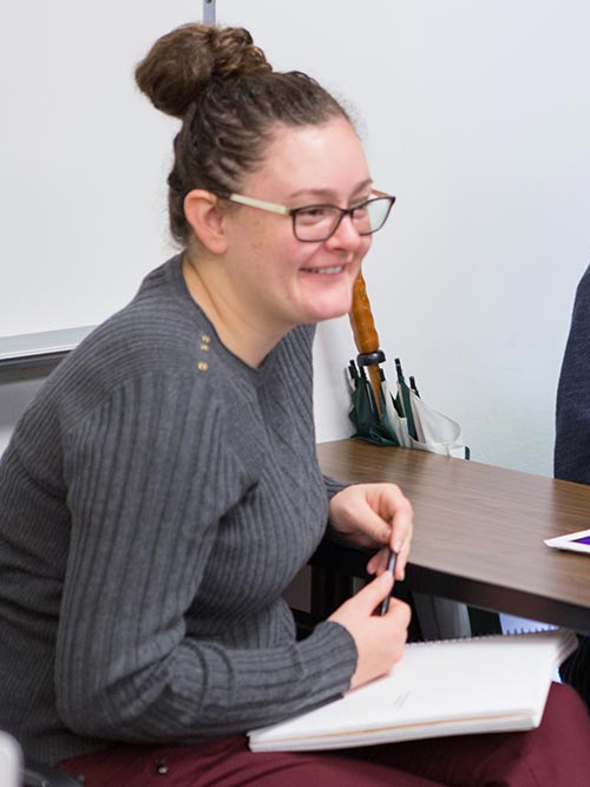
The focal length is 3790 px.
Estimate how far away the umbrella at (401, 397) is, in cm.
493.1
